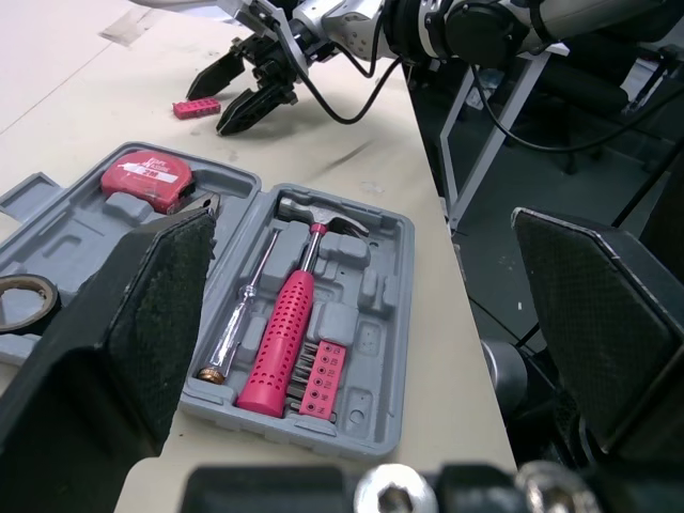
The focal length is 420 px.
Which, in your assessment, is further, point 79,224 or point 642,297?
point 79,224

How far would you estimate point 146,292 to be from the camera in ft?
0.208

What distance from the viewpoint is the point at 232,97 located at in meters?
0.473

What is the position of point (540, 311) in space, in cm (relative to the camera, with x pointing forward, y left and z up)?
(8.8, -4.2, -1.2)

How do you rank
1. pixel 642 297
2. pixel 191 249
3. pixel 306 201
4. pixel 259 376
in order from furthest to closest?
pixel 306 201
pixel 259 376
pixel 191 249
pixel 642 297

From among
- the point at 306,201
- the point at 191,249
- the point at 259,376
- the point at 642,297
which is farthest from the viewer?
the point at 306,201

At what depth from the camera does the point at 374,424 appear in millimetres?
222

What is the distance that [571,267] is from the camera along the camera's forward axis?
0.076 meters

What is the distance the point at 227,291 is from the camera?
26.2 centimetres

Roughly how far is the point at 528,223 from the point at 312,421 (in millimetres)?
157

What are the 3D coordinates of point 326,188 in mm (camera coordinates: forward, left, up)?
(402, 16, 63)

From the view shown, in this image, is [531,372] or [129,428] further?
[531,372]

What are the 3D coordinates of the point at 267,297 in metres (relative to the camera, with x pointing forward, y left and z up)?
(0.273, 0.049, -0.028)

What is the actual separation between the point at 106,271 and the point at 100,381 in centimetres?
1.7

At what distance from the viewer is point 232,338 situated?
244 millimetres

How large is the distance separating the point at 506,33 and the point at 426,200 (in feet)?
0.509

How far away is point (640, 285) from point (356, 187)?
357 mm

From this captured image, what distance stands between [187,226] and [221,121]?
36.9 centimetres

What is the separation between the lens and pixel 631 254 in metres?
0.068

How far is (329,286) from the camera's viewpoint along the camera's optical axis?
292 millimetres

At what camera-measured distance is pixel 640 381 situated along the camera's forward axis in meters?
0.060

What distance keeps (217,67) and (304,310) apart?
1.036ft
